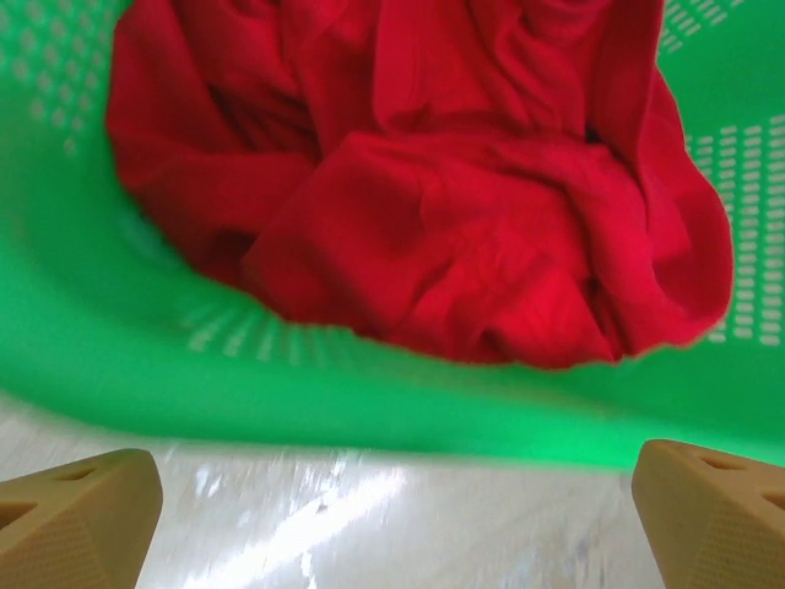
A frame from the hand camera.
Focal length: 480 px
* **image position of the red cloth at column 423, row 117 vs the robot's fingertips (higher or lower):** higher
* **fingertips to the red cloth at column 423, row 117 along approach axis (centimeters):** 9.4
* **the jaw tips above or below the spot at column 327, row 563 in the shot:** above
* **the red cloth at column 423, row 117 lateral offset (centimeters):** 1.0 right
